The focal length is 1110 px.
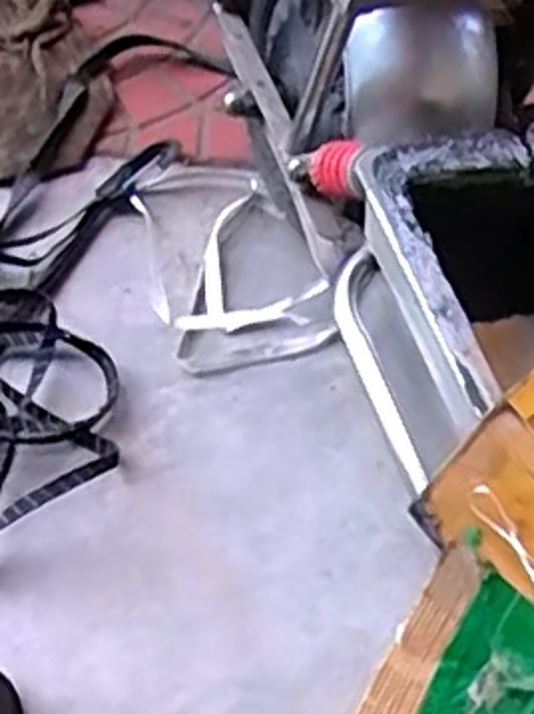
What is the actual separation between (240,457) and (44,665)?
203 mm

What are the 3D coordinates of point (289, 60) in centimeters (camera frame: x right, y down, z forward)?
(1.7, -22.1, 81.7)

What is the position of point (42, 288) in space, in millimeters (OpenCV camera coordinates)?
(-179, -55, 878)

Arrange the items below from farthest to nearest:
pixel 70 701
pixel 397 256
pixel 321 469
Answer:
1. pixel 321 469
2. pixel 70 701
3. pixel 397 256

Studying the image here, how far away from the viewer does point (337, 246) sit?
74.9 centimetres

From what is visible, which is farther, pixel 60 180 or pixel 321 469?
pixel 60 180

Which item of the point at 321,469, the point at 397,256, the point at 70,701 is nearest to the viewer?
the point at 397,256

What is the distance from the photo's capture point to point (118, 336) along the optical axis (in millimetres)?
863

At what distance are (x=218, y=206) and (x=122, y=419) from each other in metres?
0.21

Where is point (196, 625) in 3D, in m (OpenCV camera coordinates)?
(-0.050, 0.187, 0.791)

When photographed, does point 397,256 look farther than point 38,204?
No

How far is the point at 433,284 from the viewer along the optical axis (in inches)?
23.24

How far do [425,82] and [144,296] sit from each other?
0.29 meters

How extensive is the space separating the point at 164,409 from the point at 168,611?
0.488ft

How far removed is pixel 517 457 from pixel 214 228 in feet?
1.72

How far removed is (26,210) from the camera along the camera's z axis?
3.004 feet

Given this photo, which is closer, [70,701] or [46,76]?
[70,701]

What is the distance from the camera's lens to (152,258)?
89.7cm

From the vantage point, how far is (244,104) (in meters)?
0.81

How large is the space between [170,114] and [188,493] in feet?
1.20

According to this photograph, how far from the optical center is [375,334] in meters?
0.68

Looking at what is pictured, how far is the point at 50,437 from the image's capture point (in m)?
0.81

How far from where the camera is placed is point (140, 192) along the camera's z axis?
92.3 cm
